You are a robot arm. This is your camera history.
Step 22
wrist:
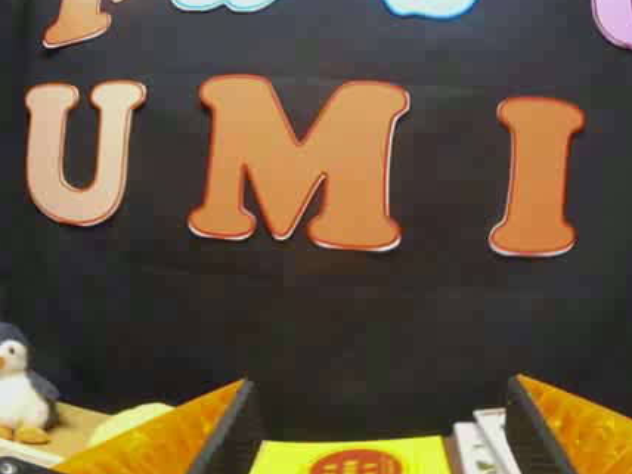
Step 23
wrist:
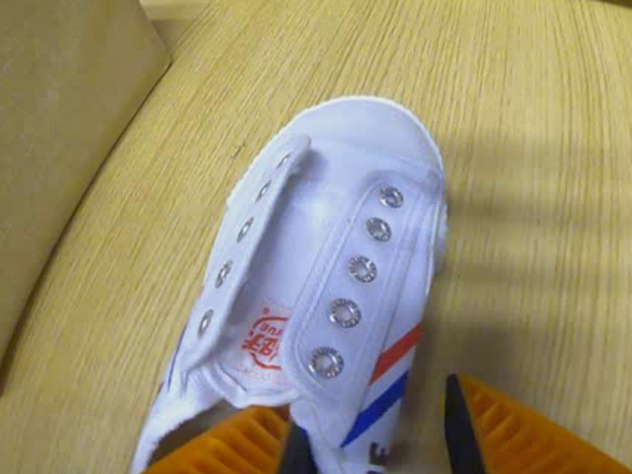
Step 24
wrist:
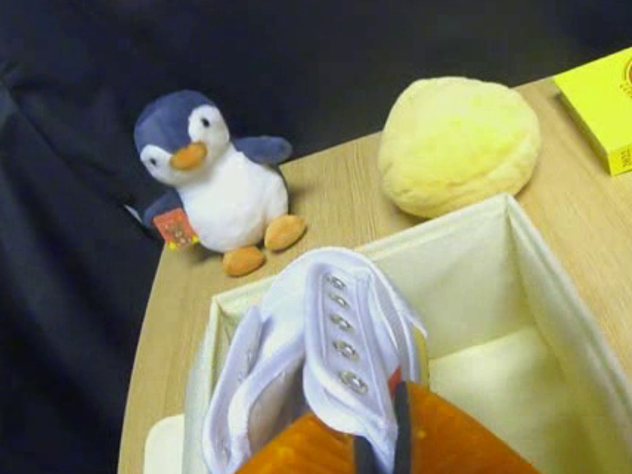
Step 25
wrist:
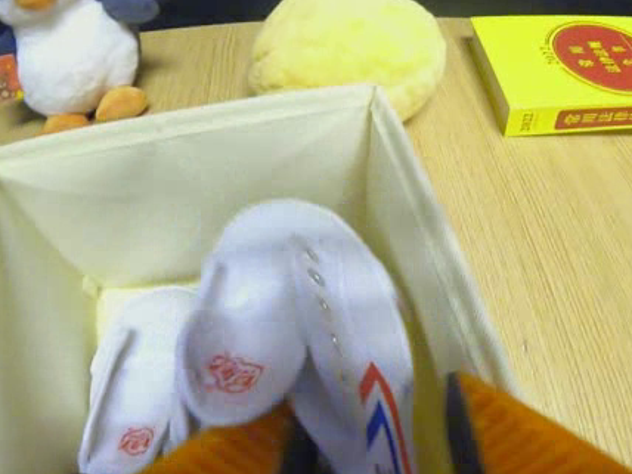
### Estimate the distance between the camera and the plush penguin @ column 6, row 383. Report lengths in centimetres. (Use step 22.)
59.2 cm

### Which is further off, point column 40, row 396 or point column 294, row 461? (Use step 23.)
point column 40, row 396

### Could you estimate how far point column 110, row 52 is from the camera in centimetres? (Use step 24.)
69.8 cm

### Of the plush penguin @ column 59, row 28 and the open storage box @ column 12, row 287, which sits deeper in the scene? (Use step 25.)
the plush penguin

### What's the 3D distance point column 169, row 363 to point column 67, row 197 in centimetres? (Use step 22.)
41.1 cm

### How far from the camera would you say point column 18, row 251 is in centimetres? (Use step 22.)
90.5 cm

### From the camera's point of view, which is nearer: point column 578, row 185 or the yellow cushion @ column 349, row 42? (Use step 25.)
the yellow cushion @ column 349, row 42

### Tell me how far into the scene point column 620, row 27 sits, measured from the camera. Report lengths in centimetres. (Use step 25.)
43.3 cm

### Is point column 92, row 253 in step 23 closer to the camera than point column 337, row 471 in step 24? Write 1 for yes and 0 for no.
0

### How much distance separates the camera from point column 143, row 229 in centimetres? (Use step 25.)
25.8 cm

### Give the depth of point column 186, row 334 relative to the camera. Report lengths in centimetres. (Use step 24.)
52.8 cm

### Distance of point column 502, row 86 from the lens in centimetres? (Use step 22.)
75.2 cm

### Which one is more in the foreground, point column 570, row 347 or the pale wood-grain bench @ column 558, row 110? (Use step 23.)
point column 570, row 347

